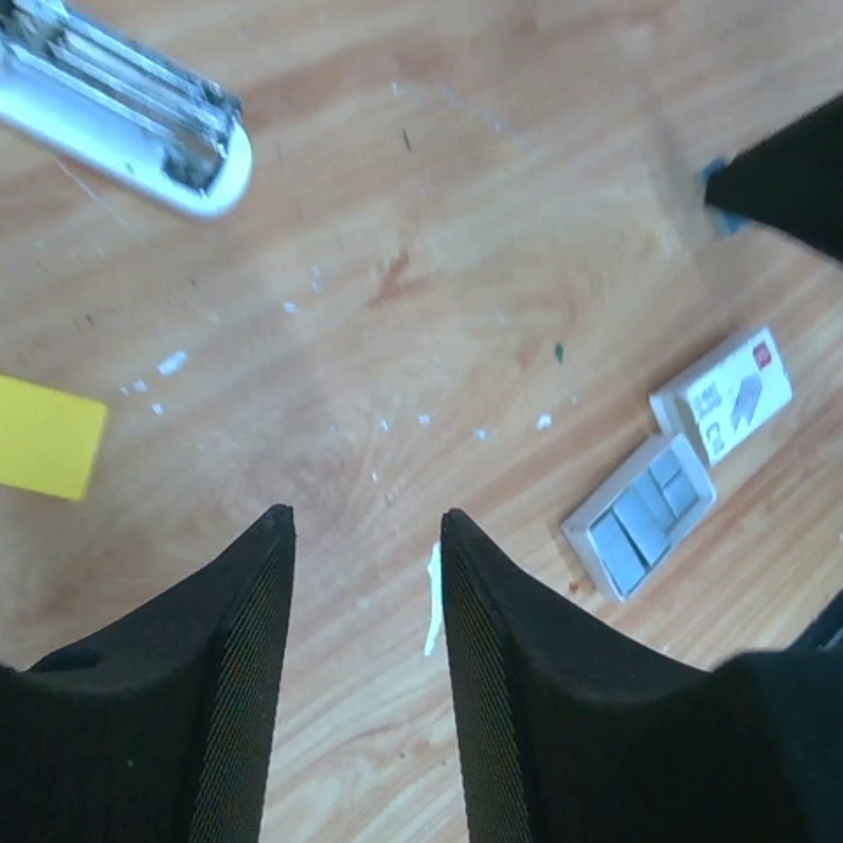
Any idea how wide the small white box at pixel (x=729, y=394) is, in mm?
Something like 33 mm.
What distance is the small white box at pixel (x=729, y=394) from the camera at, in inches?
About 10.8 in.
